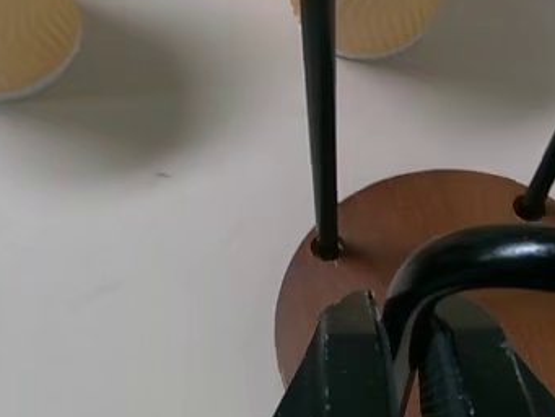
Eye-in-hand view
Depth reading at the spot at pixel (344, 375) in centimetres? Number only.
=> 7.0
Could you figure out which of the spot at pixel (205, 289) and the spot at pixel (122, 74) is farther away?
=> spot at pixel (122, 74)
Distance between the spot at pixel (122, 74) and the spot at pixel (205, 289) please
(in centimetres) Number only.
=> 9.2
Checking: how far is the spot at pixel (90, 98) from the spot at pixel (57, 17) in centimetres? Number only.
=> 3.1
